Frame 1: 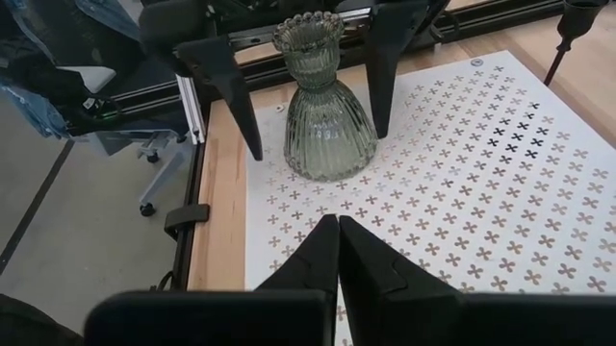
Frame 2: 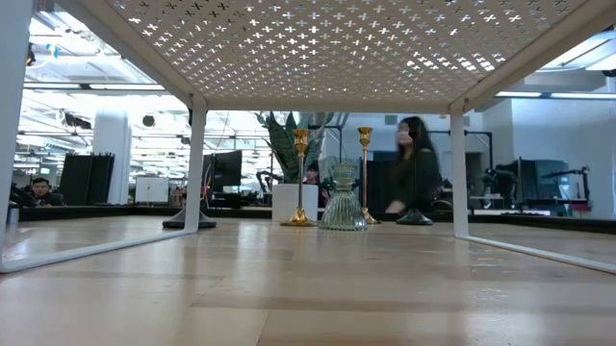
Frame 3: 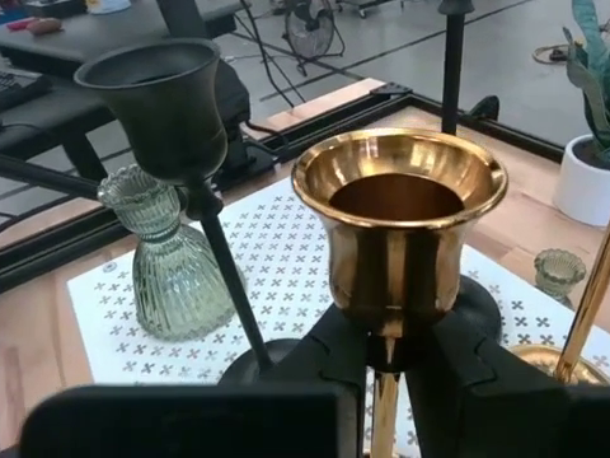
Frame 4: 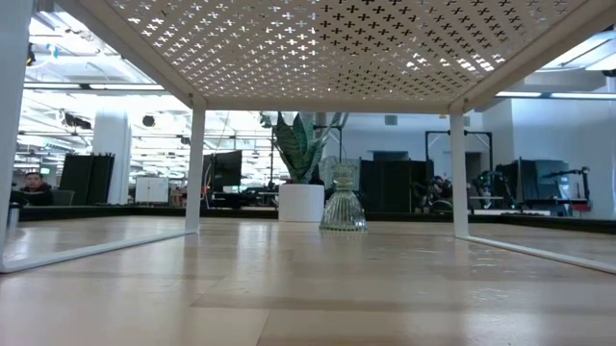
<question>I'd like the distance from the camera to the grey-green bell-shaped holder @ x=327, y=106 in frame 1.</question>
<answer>19.0 centimetres</answer>
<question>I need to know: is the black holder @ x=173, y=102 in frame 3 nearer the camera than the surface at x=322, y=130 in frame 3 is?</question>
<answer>yes</answer>
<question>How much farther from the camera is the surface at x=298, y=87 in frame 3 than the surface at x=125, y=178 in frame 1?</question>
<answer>151.2 centimetres</answer>
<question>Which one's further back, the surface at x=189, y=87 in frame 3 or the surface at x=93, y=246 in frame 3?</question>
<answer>the surface at x=93, y=246 in frame 3</answer>
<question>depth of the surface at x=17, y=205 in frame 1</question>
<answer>193.5 centimetres</answer>
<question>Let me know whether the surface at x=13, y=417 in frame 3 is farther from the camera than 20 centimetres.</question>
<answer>yes</answer>
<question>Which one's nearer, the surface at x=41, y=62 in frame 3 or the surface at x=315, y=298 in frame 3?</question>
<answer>the surface at x=315, y=298 in frame 3</answer>
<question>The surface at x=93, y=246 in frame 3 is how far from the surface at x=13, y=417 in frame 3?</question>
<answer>24.0 centimetres</answer>
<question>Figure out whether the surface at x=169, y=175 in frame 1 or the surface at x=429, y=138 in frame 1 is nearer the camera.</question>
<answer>the surface at x=429, y=138 in frame 1</answer>
